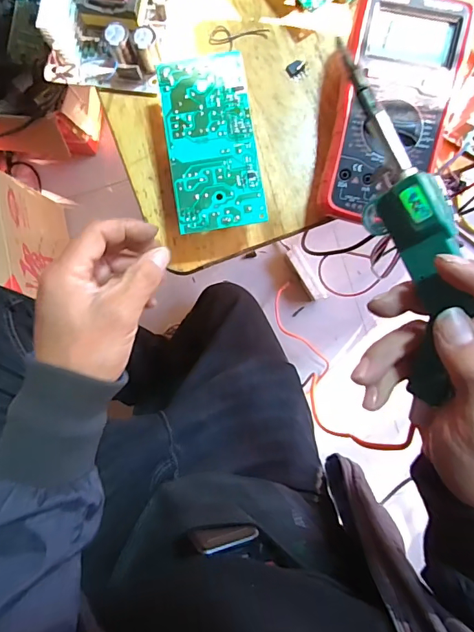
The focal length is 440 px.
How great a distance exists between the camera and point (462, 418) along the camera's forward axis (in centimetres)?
23.7

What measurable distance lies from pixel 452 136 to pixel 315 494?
42.0 centimetres

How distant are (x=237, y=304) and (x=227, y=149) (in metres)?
0.36

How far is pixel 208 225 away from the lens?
1.134 ft

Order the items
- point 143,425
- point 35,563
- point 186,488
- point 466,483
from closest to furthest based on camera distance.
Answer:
point 466,483, point 35,563, point 186,488, point 143,425

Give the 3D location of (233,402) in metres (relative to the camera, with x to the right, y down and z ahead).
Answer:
(-0.004, 0.107, 0.567)

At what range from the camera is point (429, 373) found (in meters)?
0.27

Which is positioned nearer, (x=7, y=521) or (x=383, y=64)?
(x=7, y=521)

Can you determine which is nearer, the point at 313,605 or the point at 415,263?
the point at 415,263

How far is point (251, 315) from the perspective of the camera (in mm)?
694

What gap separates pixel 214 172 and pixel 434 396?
22.7cm

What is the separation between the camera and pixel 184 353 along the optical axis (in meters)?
0.72

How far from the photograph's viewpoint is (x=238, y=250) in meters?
0.39

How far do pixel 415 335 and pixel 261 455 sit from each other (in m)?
0.31

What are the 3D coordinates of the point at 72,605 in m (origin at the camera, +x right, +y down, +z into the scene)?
(-0.107, 0.186, 0.301)

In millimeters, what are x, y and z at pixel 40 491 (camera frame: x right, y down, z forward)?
(-119, 105, 274)

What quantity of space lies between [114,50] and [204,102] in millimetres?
93

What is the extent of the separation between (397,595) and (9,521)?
0.870 feet

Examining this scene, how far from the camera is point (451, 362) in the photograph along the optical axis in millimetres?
234

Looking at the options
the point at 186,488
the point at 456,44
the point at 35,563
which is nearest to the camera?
the point at 35,563

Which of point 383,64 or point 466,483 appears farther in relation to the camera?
point 383,64

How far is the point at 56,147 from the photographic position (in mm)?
830

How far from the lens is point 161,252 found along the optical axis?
32.3 cm
